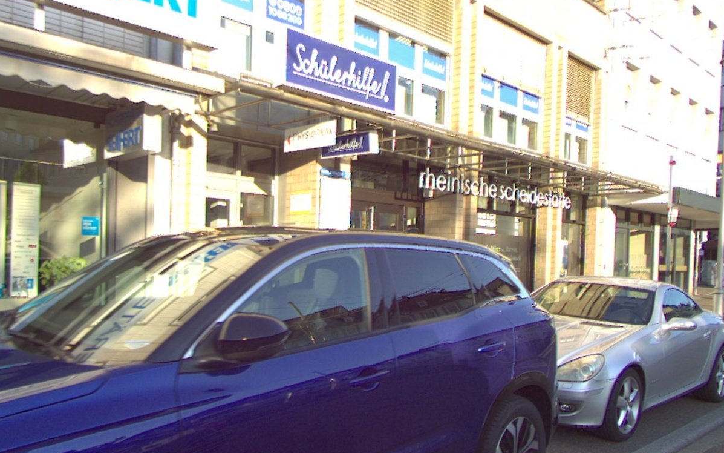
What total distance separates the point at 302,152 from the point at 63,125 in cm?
357

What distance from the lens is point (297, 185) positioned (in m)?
9.62

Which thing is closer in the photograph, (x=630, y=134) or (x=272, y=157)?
(x=272, y=157)

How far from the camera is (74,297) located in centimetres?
290

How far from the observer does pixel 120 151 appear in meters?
6.45

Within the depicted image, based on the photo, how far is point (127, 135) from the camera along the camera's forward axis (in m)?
6.28

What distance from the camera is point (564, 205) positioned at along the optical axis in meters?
17.7

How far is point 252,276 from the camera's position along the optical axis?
7.34 feet

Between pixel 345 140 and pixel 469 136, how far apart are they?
2.40m

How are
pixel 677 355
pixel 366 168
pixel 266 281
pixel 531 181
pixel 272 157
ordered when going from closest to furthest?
pixel 266 281 < pixel 677 355 < pixel 272 157 < pixel 366 168 < pixel 531 181

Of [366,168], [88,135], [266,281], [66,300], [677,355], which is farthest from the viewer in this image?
[366,168]

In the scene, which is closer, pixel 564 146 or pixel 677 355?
pixel 677 355

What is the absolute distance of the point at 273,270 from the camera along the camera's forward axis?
2409mm

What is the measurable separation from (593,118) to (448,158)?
6.90 meters

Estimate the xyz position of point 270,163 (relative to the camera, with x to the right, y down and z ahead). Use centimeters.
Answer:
(-153, -101, 999)

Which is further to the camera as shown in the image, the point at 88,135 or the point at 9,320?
the point at 88,135

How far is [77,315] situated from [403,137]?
9.21 m

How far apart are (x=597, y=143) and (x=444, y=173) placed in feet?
23.6

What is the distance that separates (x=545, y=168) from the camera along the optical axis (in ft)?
42.0

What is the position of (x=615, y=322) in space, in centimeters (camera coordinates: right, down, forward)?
(236, 88, 592)

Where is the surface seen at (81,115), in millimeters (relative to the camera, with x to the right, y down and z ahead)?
(-3169, -1214, 6547)

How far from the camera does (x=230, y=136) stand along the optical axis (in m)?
9.21

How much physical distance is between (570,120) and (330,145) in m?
9.10
